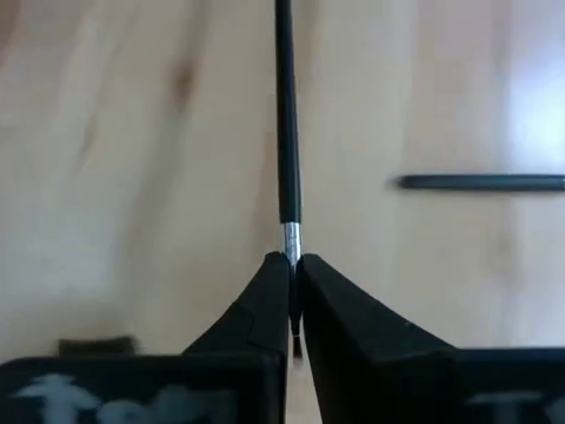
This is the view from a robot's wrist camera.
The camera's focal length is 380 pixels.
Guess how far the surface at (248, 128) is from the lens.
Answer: 146mm.
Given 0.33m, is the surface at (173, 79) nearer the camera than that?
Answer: Yes.
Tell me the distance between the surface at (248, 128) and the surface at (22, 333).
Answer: 102mm.
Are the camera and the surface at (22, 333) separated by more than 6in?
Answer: No.
